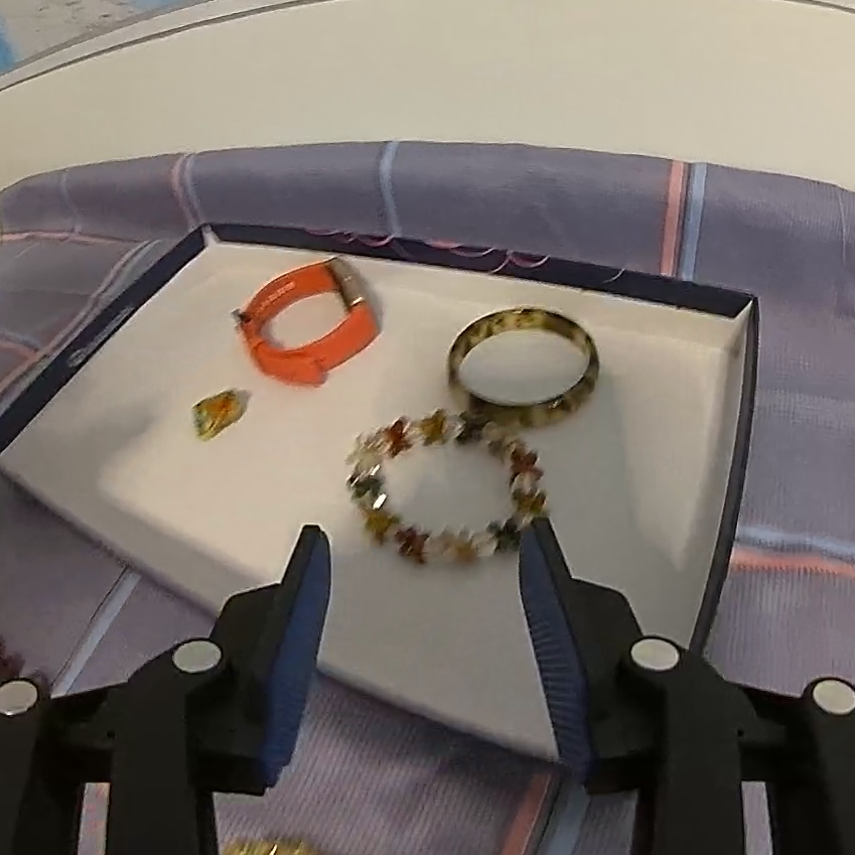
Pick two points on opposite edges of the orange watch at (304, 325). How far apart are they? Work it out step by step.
Actual size ~ 6.0 cm
Opposite edges: (257, 364), (361, 279)
Size in pixels = sqrt((361 - 257)**2 + (364 - 279)**2) = 134 px
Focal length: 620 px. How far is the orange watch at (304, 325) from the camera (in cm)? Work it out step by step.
Depth = focal length * actual size / size in pixels = 620 * 6.0 / 134 = 27.8 cm
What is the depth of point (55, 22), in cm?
37.3
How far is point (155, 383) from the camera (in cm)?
28.8
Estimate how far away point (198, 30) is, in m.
0.342
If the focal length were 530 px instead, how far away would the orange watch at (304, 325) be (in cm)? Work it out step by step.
Depth = focal length * actual size / size in pixels = 530 * 6.0 / 134 = 23.7 cm
